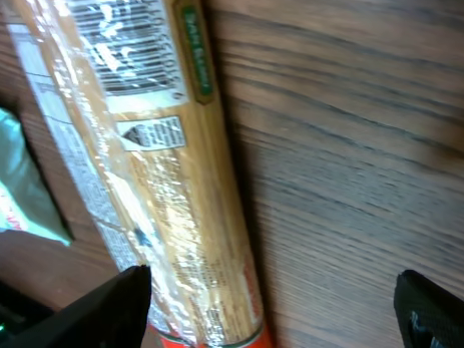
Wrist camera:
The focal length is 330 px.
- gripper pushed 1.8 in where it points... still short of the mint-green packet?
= yes
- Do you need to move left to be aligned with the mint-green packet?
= yes
